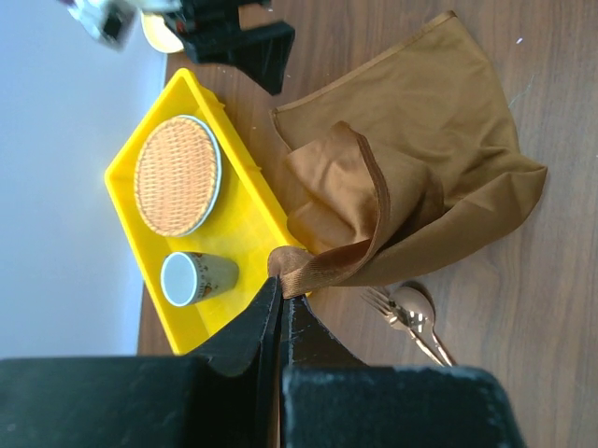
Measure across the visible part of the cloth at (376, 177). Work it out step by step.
Real span ≈ 26.0 cm
Endpoints: (287, 226), (507, 106)
Span in the image = √((507 − 287)² + (226 − 106)²) = 251 px
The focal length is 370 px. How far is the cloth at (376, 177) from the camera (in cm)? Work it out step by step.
Depth = focal length × real span / span in the image = 370 × 26.0 / 251 = 38.3 cm
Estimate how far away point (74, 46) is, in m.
0.548
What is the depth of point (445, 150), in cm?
38.1
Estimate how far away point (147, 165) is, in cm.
57.6
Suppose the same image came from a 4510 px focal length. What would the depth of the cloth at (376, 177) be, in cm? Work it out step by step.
Depth = focal length × real span / span in the image = 4510 × 26.0 / 251 = 467.2 cm
